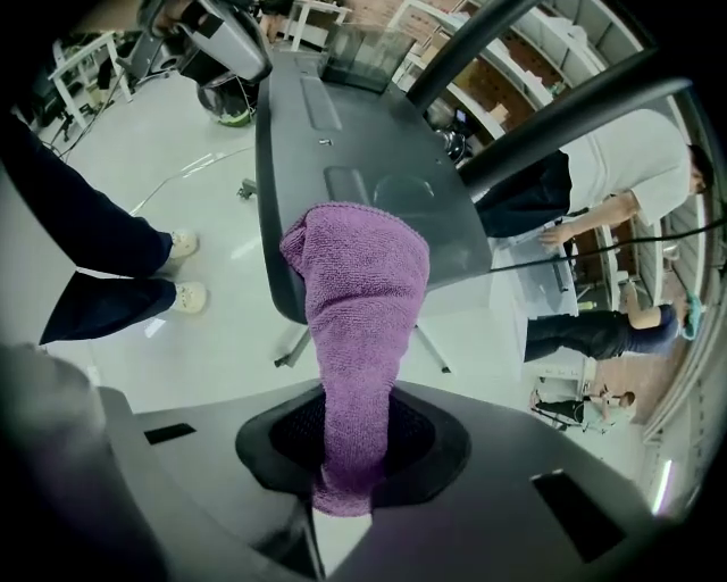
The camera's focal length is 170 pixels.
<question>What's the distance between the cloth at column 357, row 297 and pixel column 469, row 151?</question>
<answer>1988mm</answer>
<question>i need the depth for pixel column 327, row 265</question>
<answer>94mm</answer>
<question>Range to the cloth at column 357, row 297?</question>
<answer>93mm</answer>
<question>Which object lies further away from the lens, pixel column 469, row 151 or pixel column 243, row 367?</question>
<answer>pixel column 469, row 151</answer>
